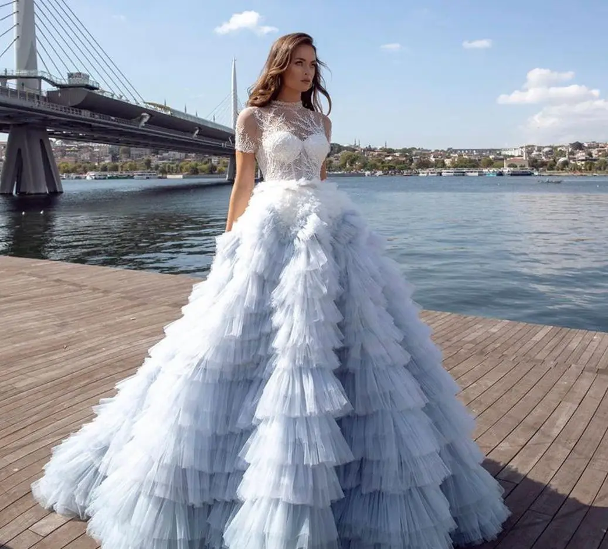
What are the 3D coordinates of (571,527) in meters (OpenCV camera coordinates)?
(1.29, 1.22, 2.92)

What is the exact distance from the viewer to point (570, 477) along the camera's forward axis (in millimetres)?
3398

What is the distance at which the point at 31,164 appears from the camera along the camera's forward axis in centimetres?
5419

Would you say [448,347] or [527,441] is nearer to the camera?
[527,441]

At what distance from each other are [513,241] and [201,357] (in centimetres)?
2449

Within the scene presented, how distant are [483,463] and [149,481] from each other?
2014mm

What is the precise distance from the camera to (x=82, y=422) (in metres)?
4.09

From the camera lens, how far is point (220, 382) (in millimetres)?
2422

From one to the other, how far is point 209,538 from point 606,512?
200 cm

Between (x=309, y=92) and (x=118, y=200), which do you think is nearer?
(x=309, y=92)

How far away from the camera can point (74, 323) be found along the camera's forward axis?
6707 mm

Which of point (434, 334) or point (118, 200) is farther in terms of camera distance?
point (118, 200)

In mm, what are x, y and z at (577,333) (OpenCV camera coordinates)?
(2917, 626, 6469)

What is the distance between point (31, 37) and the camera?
49.5m

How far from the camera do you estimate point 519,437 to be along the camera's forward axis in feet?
12.8

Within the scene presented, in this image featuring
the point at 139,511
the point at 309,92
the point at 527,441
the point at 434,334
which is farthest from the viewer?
the point at 434,334

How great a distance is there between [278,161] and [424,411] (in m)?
1.29

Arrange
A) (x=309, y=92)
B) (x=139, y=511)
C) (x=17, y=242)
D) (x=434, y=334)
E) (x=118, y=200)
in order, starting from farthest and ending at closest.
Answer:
(x=118, y=200), (x=17, y=242), (x=434, y=334), (x=309, y=92), (x=139, y=511)

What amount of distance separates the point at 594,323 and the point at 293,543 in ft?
36.8

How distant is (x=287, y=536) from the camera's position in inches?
85.7

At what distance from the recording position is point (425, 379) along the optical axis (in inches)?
104

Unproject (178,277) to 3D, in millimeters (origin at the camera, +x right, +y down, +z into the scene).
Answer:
(-1985, 46, 9586)

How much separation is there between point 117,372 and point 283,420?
324 cm
